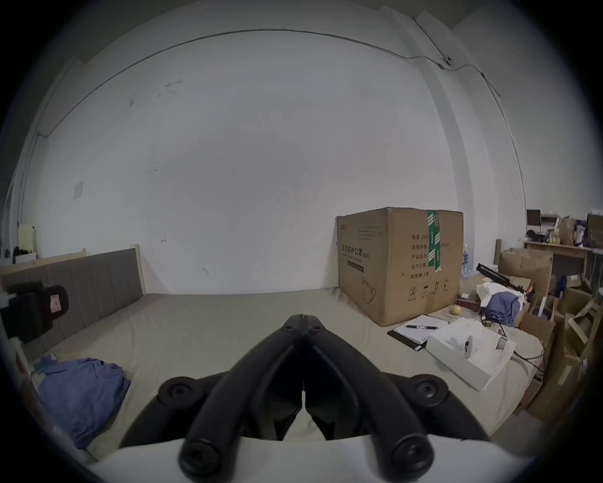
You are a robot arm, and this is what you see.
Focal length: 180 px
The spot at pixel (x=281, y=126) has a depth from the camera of 110.7 centimetres.
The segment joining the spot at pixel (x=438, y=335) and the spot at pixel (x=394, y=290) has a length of 26.1 centimetres.
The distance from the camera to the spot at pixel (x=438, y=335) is 41.6 centimetres.
